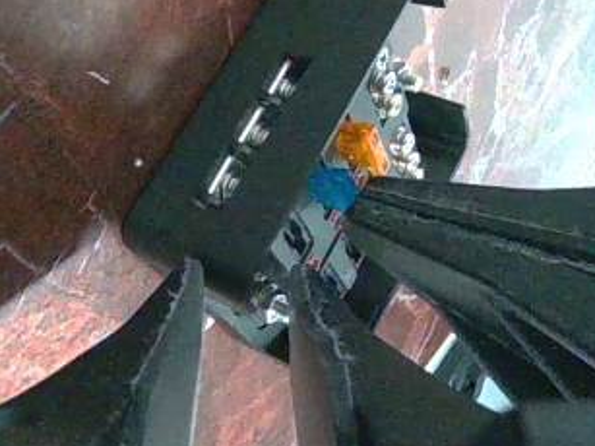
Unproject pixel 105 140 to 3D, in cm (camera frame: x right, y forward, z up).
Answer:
(-3.7, 14.2, 1.6)

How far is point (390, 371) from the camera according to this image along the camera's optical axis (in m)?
0.093

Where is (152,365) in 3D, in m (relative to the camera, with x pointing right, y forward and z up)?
(-0.018, 0.093, -0.017)

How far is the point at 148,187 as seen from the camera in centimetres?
15.6

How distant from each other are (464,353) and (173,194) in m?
0.359

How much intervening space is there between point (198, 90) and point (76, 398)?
0.303 ft

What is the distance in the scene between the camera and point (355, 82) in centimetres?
15.2

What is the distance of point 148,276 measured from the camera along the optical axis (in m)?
0.170

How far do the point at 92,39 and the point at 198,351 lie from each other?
0.207ft

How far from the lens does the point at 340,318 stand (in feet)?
0.370

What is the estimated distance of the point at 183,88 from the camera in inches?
6.13

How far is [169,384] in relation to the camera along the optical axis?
10.4 centimetres

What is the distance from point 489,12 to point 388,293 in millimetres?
143

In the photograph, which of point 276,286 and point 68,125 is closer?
point 68,125

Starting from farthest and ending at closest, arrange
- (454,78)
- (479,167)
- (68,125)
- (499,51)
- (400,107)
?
(479,167) > (499,51) > (454,78) > (400,107) > (68,125)

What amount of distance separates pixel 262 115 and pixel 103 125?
0.110 feet

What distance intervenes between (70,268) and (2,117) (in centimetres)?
3.8

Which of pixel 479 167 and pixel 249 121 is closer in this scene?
pixel 249 121

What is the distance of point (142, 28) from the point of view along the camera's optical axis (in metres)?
0.139

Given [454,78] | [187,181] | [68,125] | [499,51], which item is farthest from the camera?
[499,51]

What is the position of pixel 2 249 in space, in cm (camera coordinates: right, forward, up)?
(-5.1, 12.9, -0.5)

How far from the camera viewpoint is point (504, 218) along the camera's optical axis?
140 millimetres

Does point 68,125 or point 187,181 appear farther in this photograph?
point 187,181
